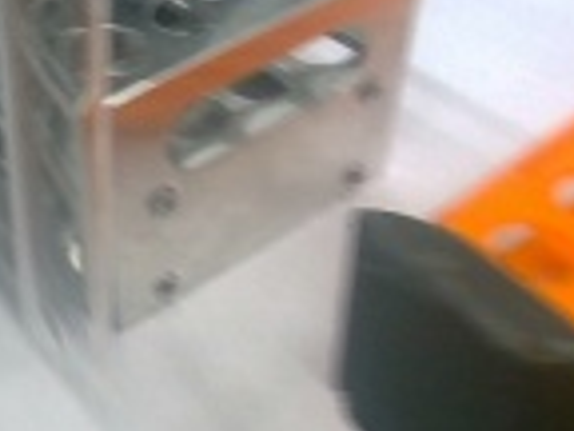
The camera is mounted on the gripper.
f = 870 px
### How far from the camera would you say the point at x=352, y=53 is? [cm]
~24.5 centimetres.

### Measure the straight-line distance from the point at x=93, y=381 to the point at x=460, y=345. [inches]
~6.0 inches.

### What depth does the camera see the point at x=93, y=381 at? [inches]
~8.7 inches.

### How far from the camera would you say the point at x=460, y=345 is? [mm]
~86 millimetres.

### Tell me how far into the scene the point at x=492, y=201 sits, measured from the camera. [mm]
~205 millimetres.

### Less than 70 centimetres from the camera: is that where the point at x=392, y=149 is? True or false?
True.

